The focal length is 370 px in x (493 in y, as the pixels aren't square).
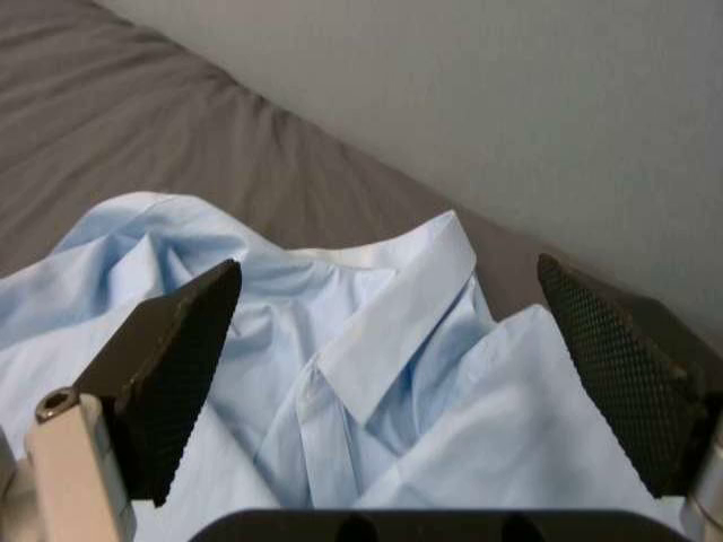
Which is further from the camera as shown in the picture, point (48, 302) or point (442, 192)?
point (442, 192)

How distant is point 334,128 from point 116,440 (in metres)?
0.488

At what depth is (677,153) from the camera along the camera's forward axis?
0.303m

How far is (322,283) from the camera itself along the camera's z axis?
1.068 feet

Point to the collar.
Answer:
[394, 311]

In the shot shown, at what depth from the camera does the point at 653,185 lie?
1.059 feet

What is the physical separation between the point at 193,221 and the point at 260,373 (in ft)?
0.397

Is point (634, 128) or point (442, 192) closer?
point (634, 128)

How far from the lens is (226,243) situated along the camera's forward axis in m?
0.312

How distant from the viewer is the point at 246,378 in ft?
0.906

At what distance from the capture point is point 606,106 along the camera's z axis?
317 mm

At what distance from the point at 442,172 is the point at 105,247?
0.354 metres

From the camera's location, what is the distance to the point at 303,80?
51.7cm

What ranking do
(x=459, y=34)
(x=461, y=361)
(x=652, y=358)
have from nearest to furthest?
(x=652, y=358) → (x=461, y=361) → (x=459, y=34)

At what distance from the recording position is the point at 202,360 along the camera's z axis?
0.308ft

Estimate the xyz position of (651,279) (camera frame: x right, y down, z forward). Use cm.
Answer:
(28.9, 0.5, 35.9)

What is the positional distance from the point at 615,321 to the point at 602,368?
11 mm

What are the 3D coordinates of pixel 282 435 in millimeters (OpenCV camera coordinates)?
(-50, 80, 242)
